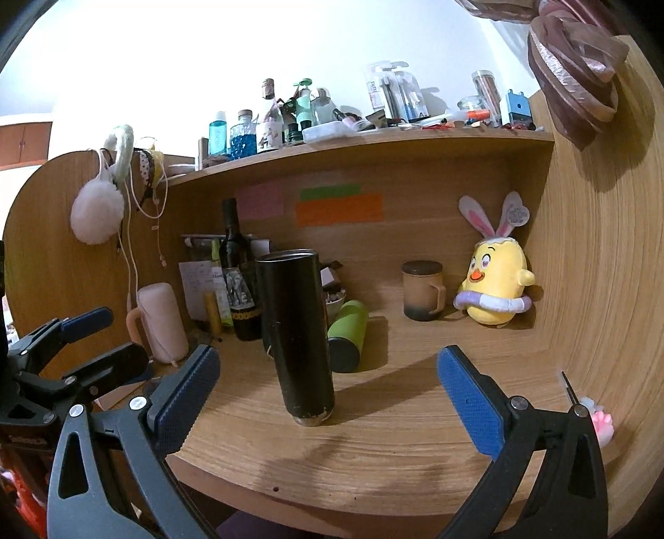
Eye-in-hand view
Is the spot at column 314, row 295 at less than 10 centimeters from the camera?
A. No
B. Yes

A

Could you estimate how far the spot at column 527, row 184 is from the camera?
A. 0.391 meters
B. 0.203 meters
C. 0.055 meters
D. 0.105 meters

A

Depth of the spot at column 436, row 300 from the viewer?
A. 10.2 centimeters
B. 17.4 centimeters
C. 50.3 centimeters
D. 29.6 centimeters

C

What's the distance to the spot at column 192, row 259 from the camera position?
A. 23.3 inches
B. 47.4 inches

A

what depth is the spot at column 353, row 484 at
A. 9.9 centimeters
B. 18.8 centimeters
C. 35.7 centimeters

B

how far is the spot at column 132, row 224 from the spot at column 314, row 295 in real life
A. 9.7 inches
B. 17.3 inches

B

